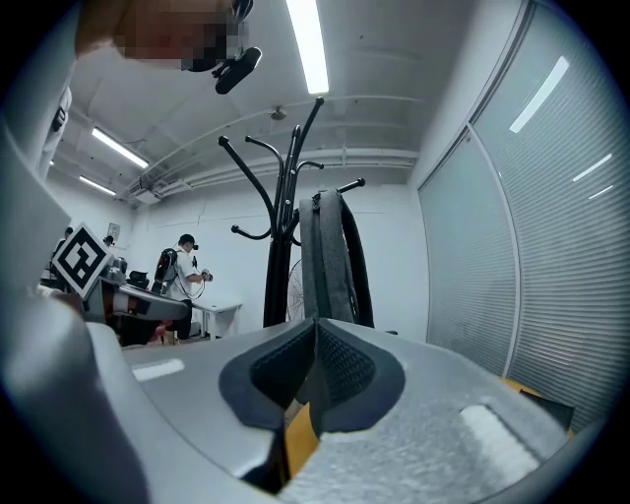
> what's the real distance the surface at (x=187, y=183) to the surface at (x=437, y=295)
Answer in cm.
407 centimeters.
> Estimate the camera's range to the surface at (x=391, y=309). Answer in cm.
164 centimeters.
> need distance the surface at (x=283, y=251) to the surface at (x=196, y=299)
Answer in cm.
230 centimeters.
